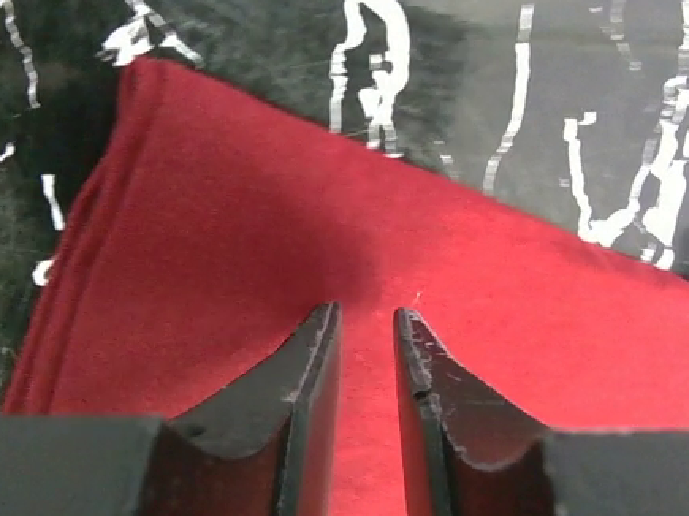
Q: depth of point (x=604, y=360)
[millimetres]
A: 217 millimetres.
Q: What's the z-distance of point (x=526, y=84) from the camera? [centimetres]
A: 17.1 centimetres.
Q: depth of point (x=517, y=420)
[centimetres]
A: 8.0 centimetres.
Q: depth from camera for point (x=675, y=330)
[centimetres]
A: 23.2 centimetres.
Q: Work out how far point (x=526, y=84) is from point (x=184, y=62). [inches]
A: 3.8 inches.
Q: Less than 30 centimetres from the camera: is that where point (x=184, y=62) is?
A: Yep.
